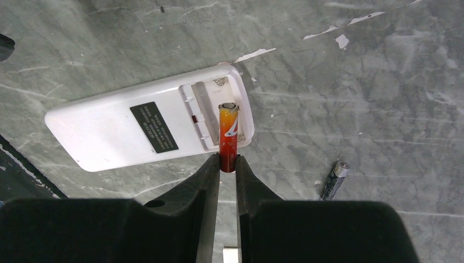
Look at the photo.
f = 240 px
### Distance-wise, which is closer to the fingertips: the battery at <227, 108> or the small white plastic cover at <94, 124>?
[A] the small white plastic cover
[B] the battery
B

